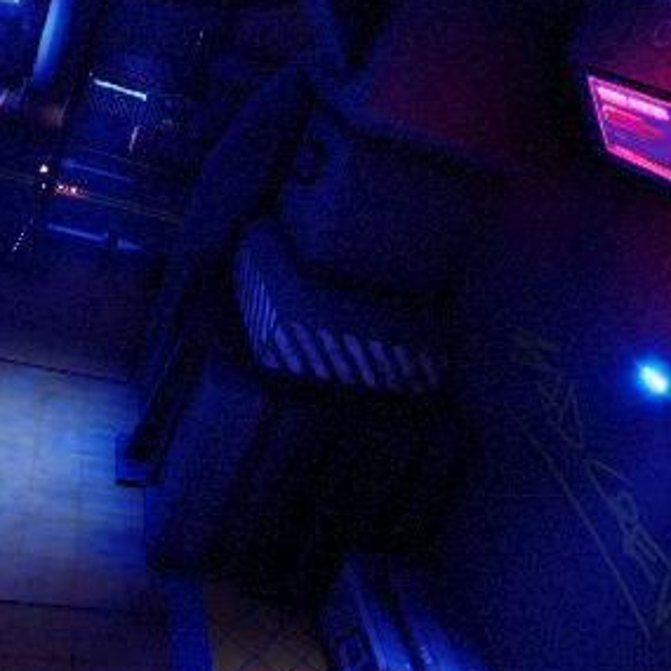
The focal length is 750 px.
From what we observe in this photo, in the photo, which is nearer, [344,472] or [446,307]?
[344,472]

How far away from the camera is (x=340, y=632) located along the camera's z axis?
32.3ft

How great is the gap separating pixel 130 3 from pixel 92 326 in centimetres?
1826

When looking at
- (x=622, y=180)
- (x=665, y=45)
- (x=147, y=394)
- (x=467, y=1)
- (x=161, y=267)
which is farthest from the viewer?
(x=161, y=267)

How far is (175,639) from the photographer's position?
31.6 ft

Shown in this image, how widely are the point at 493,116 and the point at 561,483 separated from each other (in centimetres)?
443

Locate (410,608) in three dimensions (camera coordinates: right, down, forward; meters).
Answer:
(0.85, 3.10, 9.59)

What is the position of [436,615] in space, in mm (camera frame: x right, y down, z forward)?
(1156, 3185, 9630)

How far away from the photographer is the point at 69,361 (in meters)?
13.7

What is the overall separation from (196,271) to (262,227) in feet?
4.74

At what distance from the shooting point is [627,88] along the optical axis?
7972mm

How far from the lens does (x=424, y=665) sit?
355 inches

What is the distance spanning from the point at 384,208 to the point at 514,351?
105 inches

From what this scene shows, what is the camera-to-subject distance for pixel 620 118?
8.48 m

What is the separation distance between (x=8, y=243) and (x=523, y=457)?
42.0 feet

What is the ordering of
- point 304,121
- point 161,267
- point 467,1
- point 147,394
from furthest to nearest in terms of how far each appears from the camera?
1. point 161,267
2. point 147,394
3. point 304,121
4. point 467,1

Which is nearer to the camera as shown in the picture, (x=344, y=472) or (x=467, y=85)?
(x=467, y=85)

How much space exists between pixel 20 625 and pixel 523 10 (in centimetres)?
912

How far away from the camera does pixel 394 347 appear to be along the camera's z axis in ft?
34.2

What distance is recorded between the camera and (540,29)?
866 cm

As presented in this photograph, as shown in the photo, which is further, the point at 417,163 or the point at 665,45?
the point at 417,163

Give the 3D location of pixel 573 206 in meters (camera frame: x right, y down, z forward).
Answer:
(3.09, -1.76, 9.88)

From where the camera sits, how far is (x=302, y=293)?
9.85m
